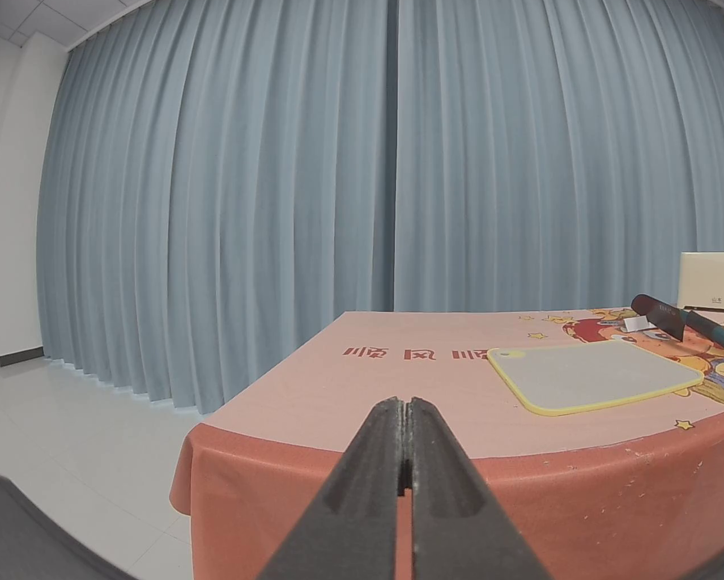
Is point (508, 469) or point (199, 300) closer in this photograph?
point (508, 469)

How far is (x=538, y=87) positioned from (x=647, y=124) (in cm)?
62.1

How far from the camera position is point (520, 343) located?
462 millimetres

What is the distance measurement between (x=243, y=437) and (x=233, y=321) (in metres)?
1.331

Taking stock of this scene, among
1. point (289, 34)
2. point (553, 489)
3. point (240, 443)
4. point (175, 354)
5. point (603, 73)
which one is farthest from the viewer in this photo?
point (175, 354)

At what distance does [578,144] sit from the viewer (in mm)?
1000

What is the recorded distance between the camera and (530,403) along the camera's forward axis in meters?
0.266

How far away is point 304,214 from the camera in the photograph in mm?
1306

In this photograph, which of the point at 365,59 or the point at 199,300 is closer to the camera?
the point at 365,59

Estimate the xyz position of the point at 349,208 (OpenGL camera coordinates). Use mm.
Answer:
(-58, 350, -1244)

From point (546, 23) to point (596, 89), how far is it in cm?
45.4

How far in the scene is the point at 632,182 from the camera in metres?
0.975

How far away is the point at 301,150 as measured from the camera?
1.264 m

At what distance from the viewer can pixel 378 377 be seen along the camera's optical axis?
0.368m

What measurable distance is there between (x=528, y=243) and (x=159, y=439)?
6.539ft

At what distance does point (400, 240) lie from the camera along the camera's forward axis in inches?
46.83

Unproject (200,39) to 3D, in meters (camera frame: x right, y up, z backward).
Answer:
(-1.062, 1.501, -1.323)

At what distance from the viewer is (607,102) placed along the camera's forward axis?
0.930 meters

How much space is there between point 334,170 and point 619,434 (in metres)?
1.265

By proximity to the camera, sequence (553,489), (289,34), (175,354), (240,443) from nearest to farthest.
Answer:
(553,489) < (240,443) < (289,34) < (175,354)

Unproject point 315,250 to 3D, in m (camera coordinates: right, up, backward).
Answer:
(-0.209, 0.174, -1.316)

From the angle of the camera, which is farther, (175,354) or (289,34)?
(175,354)

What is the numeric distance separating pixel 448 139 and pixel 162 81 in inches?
70.47
